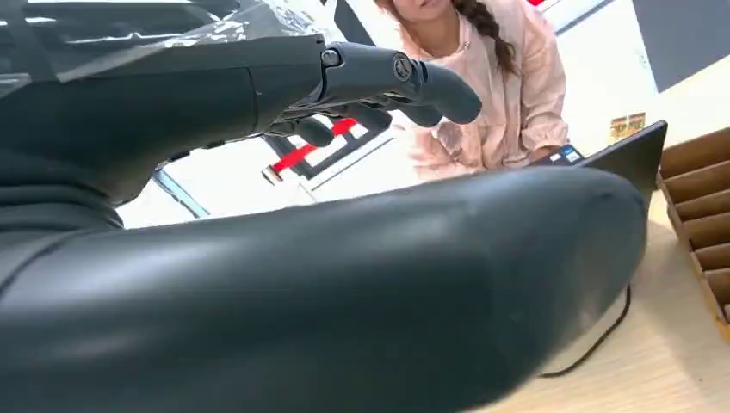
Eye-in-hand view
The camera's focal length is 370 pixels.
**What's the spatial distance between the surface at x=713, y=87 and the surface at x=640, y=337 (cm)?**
45.0 centimeters

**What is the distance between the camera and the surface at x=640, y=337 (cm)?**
37.5 centimeters or so.

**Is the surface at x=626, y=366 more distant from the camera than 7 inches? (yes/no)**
Yes

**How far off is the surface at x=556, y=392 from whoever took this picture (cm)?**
Around 38.8 centimeters.

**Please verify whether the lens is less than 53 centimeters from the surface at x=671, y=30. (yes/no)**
No

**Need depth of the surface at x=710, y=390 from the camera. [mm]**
Roughly 312 millimeters.

